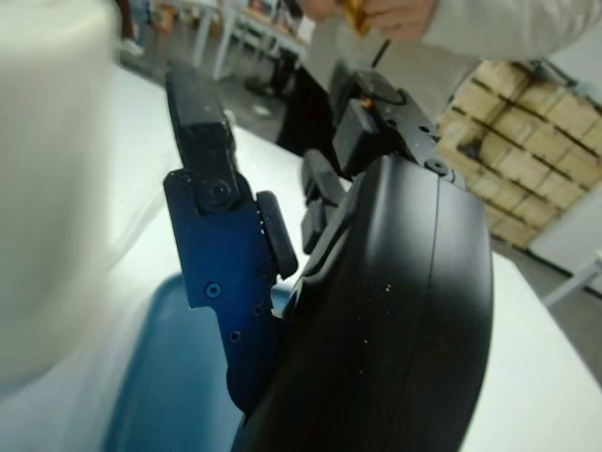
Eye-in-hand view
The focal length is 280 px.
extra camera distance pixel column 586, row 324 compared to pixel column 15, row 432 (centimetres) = 188.4
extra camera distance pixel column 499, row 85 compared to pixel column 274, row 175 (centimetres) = 165.6
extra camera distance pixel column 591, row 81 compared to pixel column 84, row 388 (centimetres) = 189.6
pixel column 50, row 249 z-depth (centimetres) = 9.8
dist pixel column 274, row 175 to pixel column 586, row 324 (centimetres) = 283.3
